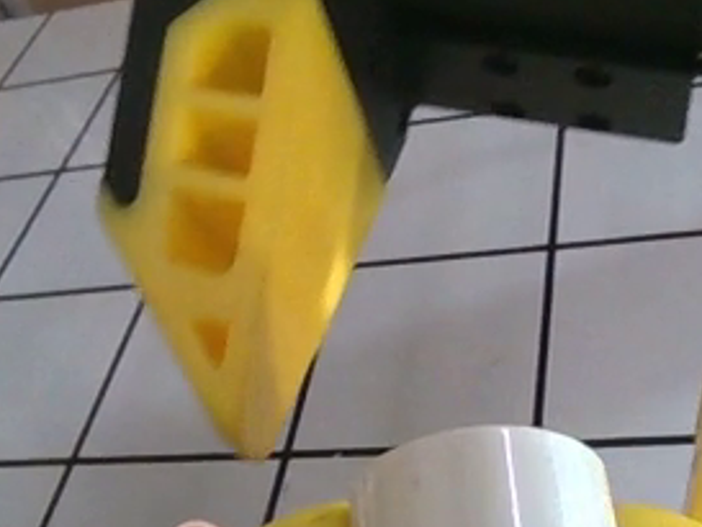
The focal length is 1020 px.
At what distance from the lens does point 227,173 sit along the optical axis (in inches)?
5.74

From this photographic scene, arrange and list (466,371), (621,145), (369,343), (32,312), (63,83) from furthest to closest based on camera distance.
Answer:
(63,83)
(32,312)
(621,145)
(369,343)
(466,371)

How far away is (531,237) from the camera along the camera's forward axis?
44.4 cm

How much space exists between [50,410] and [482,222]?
8.35 inches

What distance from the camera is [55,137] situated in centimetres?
64.4

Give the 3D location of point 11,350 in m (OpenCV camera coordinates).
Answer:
(-0.164, 0.042, 0.512)

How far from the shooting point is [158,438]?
0.438 meters

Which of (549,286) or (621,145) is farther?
(621,145)

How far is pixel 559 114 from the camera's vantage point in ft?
0.592

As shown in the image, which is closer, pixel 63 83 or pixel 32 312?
pixel 32 312

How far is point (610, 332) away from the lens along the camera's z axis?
39.3cm

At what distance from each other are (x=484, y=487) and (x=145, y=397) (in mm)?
396

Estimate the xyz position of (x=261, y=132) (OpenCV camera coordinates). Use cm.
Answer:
(-1.2, -1.7, 13.4)

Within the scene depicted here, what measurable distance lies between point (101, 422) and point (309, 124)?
34.4 centimetres

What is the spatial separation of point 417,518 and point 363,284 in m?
0.384

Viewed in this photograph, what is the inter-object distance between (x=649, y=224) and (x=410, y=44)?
0.907 feet

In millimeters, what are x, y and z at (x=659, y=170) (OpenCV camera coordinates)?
(138, -41, 444)

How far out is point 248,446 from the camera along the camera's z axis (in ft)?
0.449

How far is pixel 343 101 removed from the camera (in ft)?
0.500

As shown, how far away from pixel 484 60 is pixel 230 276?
0.066 metres

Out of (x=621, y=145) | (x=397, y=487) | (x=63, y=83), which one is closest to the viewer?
(x=397, y=487)

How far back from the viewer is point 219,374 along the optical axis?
0.439 feet

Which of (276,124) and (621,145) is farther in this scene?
(621,145)
